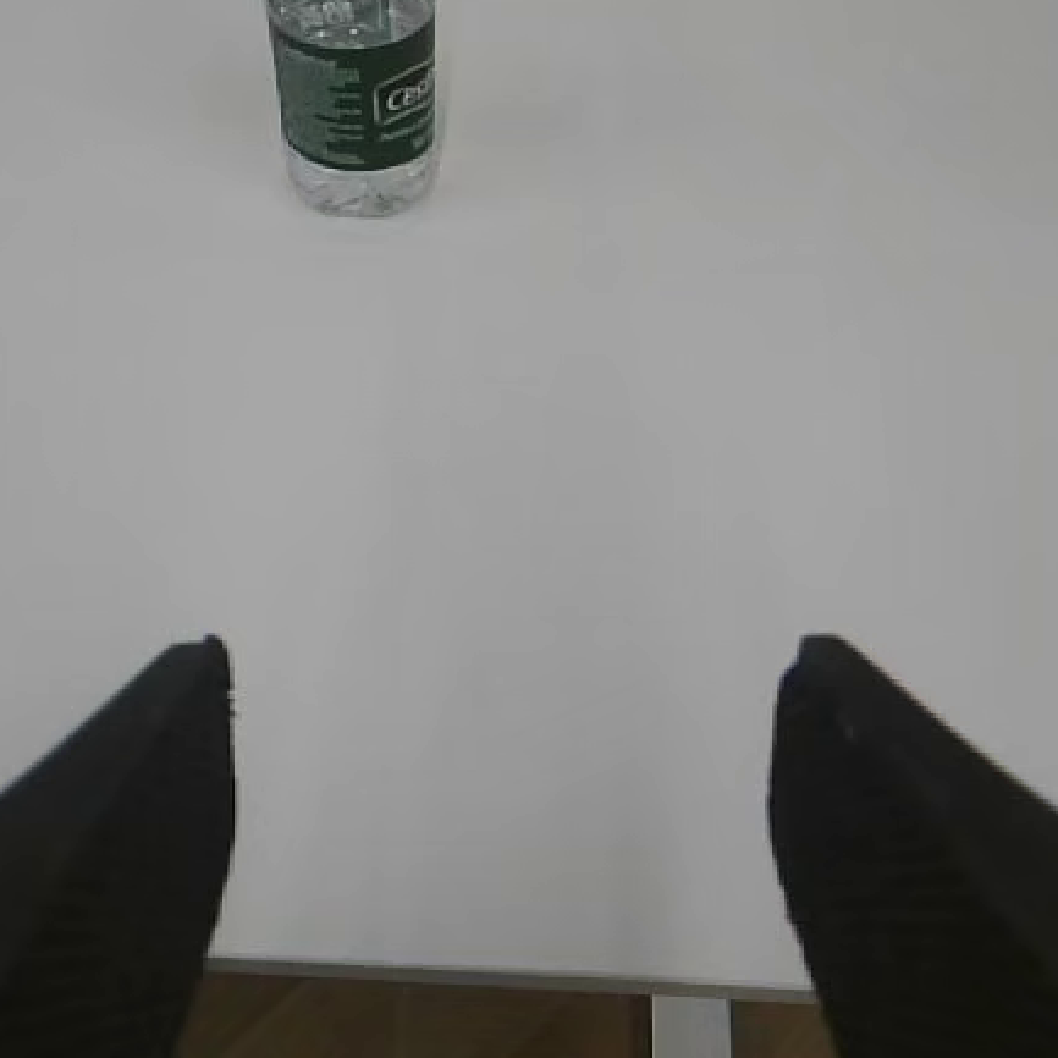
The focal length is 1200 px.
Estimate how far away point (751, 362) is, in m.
0.44
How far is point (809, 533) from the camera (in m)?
0.39
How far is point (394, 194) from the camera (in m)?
0.47
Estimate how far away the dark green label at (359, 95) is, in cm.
43.6
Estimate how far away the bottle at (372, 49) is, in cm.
42.3
